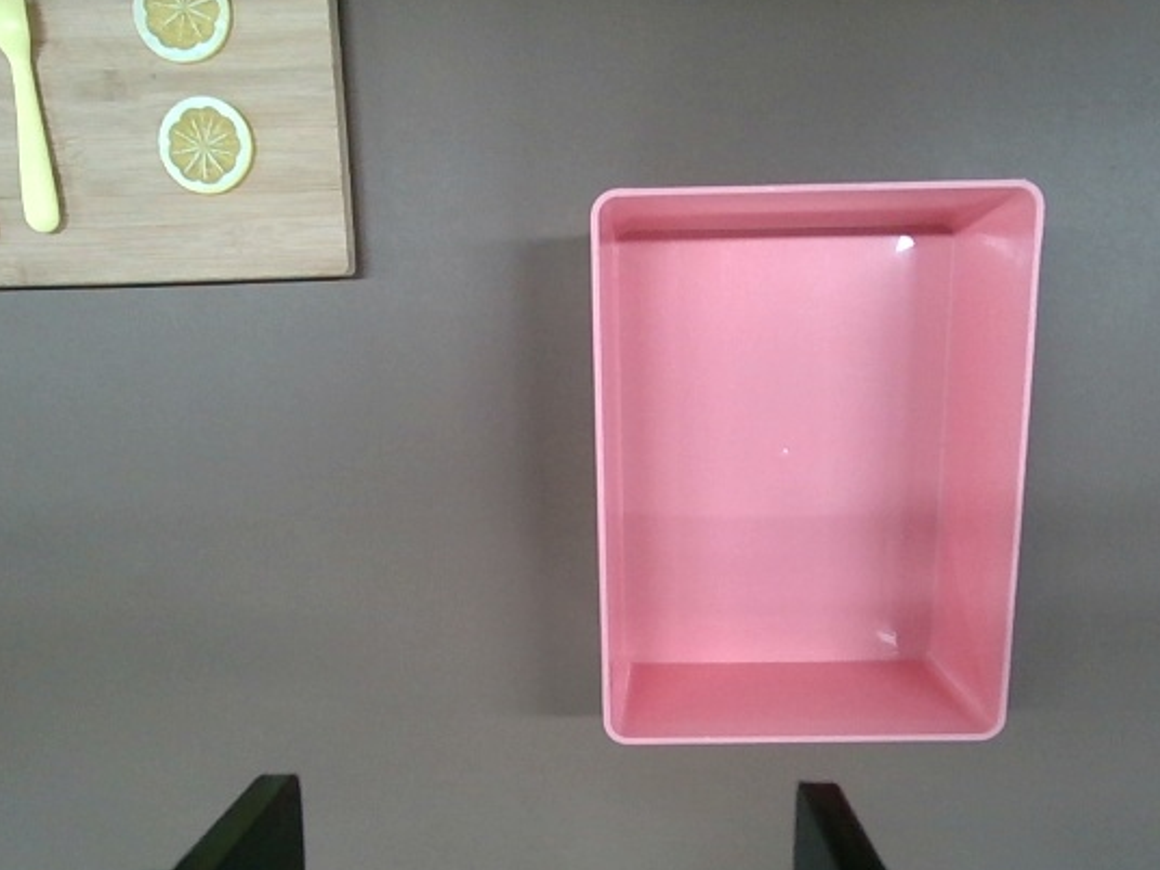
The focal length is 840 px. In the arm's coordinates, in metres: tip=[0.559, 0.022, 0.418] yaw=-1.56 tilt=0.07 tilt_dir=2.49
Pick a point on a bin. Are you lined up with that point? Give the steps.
Bin: pixel (823, 717)
Going straight down, the gripper lands at: (611, 495)
Gap right in the image ≈ 0.130 m
Gap up in the image ≈ -0.141 m
Image right, in the arm's axes = (cos(yaw), sin(yaw)) = (cos(-1.56), sin(-1.56)) = (0.011, -1.000)
Image up, in the arm's axes = (-sin(yaw), cos(yaw)) = (1.000, 0.011)
Move = gap right × image right + gap up × image up = 0.130 × (0.011, -1.000) + (-0.141) × (1.000, 0.011) = (-0.140, -0.132) m
Goal = tip + move = (0.559, 0.022) + (-0.140, -0.132) = (0.419, -0.110) m
Length of the move = √((-0.140)² + (-0.132)²) = 0.192 m
Lined up (within 0.02 m)? 0.192 ≥ 0.02, so no
